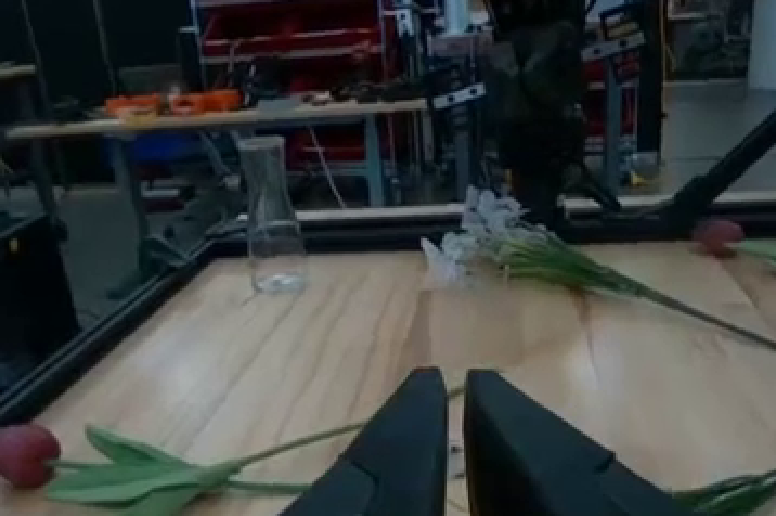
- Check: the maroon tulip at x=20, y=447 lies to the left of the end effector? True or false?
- true
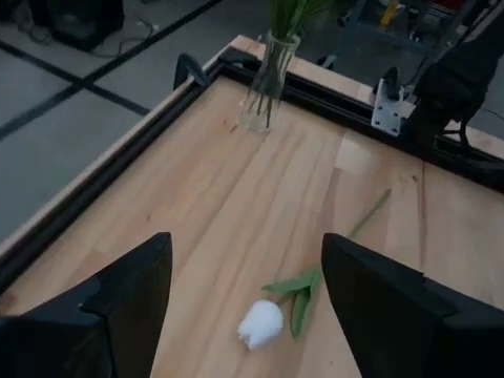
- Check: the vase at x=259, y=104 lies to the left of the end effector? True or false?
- false
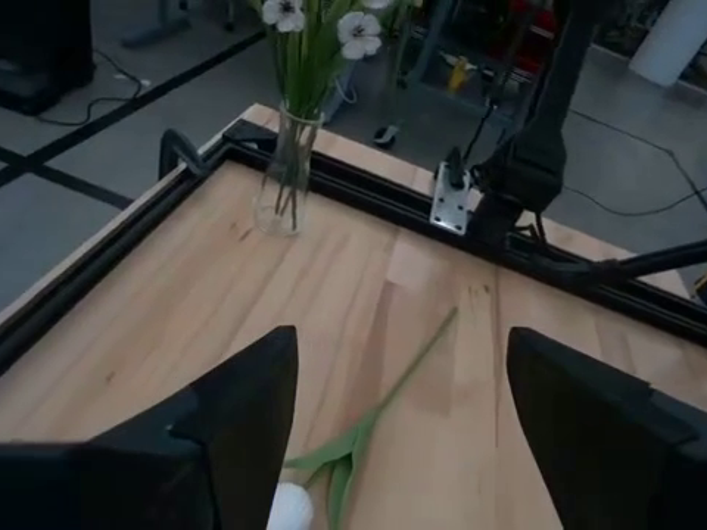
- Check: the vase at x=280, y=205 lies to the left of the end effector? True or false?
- true
